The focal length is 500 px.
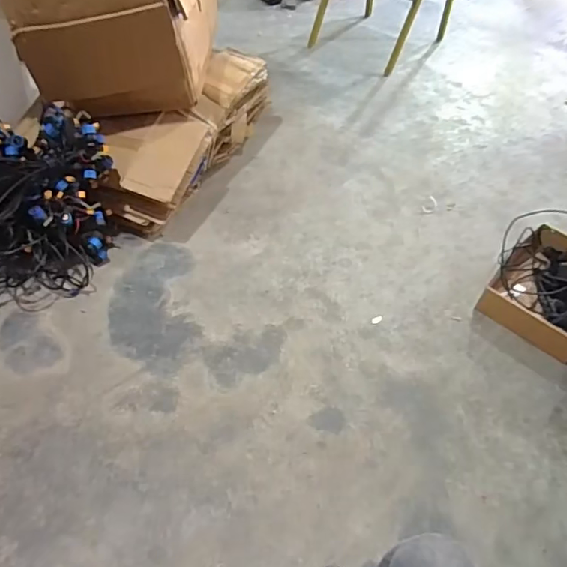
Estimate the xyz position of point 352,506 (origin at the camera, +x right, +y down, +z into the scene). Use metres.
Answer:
(0.133, 0.439, 0.973)

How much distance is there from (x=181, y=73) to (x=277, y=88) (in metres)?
0.766

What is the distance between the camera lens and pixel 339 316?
1290 mm

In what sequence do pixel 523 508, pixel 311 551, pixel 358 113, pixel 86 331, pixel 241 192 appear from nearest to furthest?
1. pixel 311 551
2. pixel 523 508
3. pixel 86 331
4. pixel 241 192
5. pixel 358 113

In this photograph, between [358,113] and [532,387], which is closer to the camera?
[532,387]

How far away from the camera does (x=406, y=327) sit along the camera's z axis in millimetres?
1282

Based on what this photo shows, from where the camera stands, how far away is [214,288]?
129.8 cm

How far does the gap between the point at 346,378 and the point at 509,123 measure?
1.253 metres

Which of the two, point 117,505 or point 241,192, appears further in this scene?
point 241,192

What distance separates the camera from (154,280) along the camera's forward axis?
130.6 cm

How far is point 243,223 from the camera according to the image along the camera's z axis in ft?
4.861

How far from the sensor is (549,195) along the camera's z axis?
1633 mm

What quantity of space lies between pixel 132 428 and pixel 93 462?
0.326ft

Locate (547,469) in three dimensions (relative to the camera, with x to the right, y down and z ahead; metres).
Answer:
(0.556, 0.396, 1.081)

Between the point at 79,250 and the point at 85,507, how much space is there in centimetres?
65.2

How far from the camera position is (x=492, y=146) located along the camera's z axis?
5.895ft

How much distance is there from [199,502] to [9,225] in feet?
2.554

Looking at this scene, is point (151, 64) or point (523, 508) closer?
point (523, 508)

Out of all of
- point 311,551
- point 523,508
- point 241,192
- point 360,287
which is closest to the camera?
point 311,551

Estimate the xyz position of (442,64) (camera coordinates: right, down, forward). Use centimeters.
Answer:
(63.7, -88.2, 213.4)

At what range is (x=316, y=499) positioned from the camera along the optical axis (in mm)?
974

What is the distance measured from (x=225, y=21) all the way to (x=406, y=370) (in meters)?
1.899

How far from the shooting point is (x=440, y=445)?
1.082 meters
